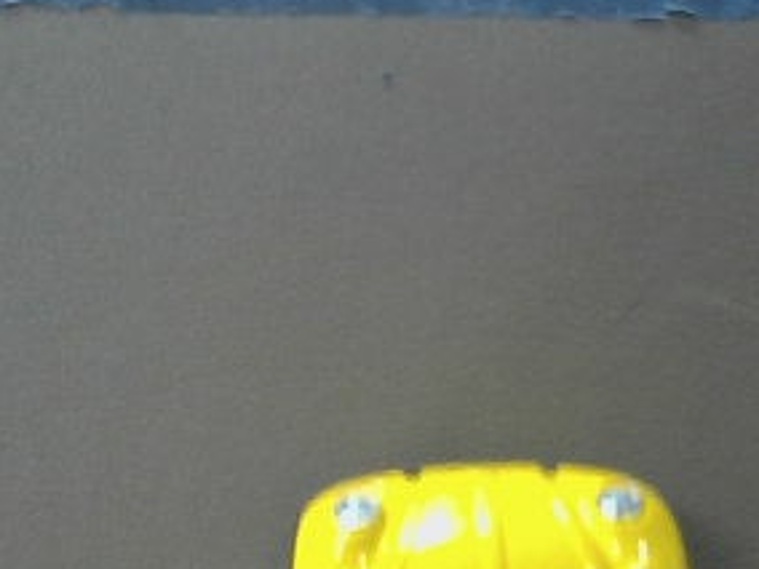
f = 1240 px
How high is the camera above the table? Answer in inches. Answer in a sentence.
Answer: It's 6.6 in up.
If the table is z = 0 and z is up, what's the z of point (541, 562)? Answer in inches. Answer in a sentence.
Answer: Its height is 1.2 in.
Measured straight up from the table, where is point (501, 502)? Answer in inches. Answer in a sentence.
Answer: Its height is 1.0 in.
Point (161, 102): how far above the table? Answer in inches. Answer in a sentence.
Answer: Its height is 0.0 in.
